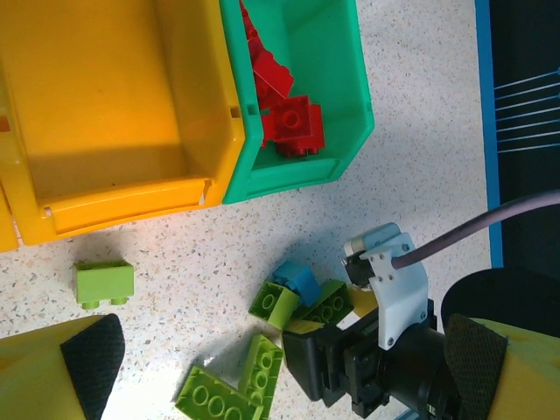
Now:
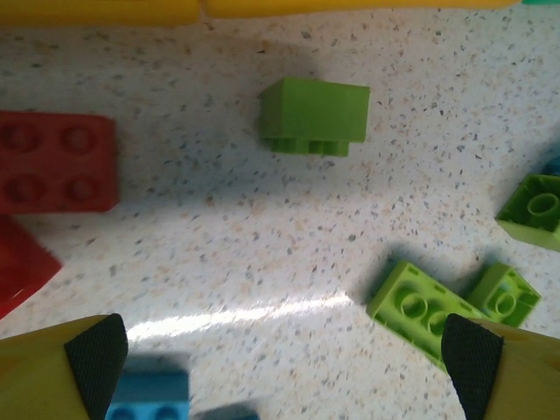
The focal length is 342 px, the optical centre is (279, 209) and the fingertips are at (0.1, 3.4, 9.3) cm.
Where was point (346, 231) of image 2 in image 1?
[143, 338]
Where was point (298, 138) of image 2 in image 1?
[91, 301]
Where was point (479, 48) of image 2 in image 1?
[217, 214]
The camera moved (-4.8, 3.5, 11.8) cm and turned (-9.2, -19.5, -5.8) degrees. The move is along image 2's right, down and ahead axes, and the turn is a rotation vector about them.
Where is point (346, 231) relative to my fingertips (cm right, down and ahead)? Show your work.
Match in image 1: (143, 338)
Lens distortion: small
Corrected for the turn = (143, 338) rotated by (9.2, 19.5, 5.8) degrees = (261, 264)
Parallax in x = 261 - 346 = -85 px
Pixels from centre = 261 - 279 = -18 px
Depth = (focal length · move right - pixels from centre · move ahead) / parallax = (342 · (-4.8) - (-18) · 11.8) / (-85) = (-1641.6 - (-212.4)) / (-85) = -1429.2 / (-85) = 16.8 cm
Right of the camera = (x - centre x) · depth / focal length = (346 - 279) · 16.8 / 342 = 3.3 cm
Down from the camera = (y - centre y) · depth / focal length = (231 - 209) · 16.8 / 342 = 1.1 cm
From the fingertips = (right, down, depth) - fingertips = (3.3, 1.1, 16.8) - (0.1, 3.4, 9.3) = (3.2, -2.3, 7.5) cm
Would the fingertips close on that exact spot? no
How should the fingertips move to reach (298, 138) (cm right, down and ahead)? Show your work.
Match in image 1: (91, 301)
Lens distortion: small
Corrected for the turn = (91, 301) rotated by (9.2, 19.5, 5.8) degrees = (221, 225)
Parallax in y = 225 - 138 = 87 px
Pixels from centre = 225 - 209 = 16 px
Depth = (focal length · move down - pixels from centre · move ahead) / parallax = (342 · 3.5 - 16 · 11.8) / 87 = (1197 - 188.8) / 87 = 1008.2 / 87 = 11.6 cm
Right of the camera = (x - centre x) · depth / focal length = (298 - 279) · 11.6 / 342 = 0.6 cm
Down from the camera = (y - centre y) · depth / focal length = (138 - 209) · 11.6 / 342 = -2.4 cm
From the fingertips = (right, down, depth) - fingertips = (0.6, -2.4, 11.6) - (0.1, 3.4, 9.3) = (0.5, -5.8, 2.3) cm
Would the fingertips close on that exact spot? no
